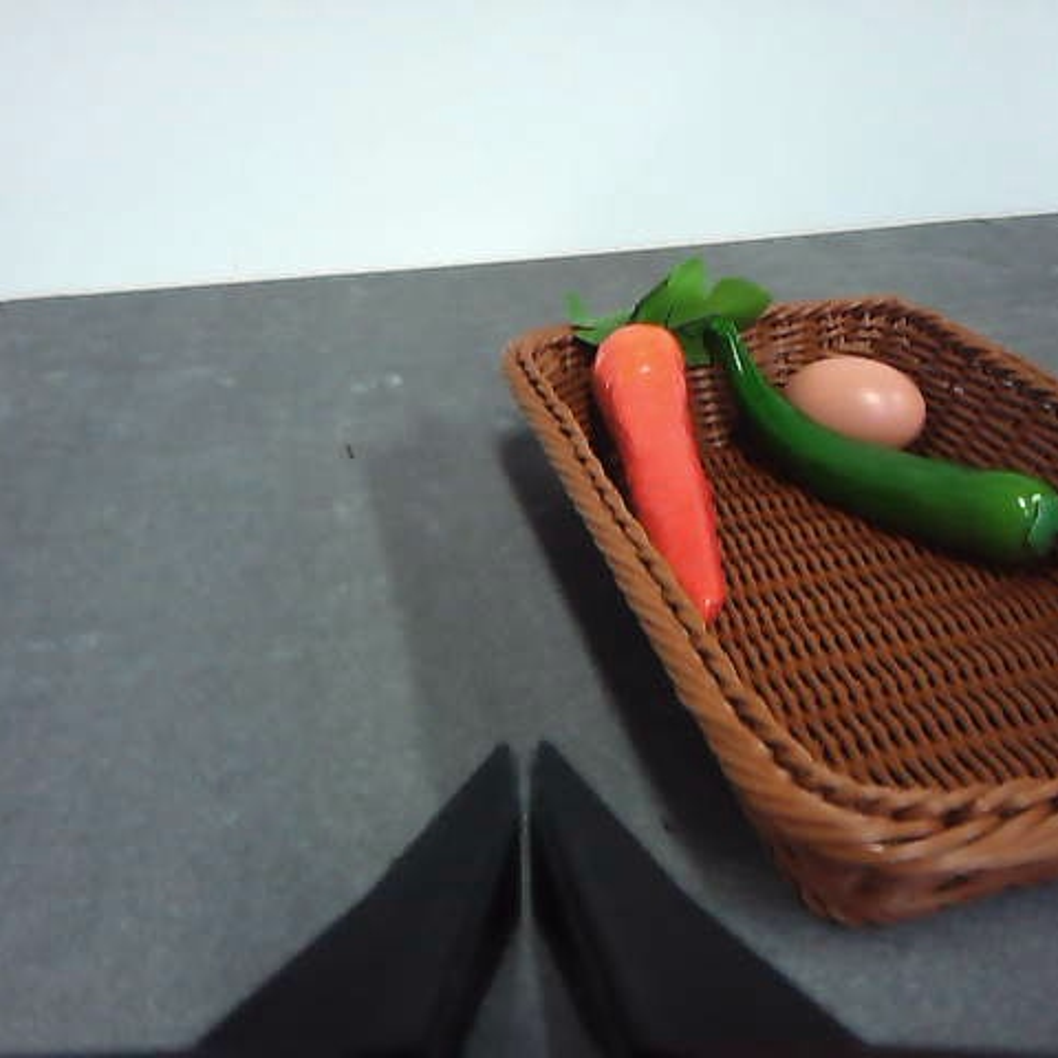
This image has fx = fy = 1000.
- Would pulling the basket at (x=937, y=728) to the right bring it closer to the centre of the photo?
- no
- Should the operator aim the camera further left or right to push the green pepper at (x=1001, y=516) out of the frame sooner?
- left
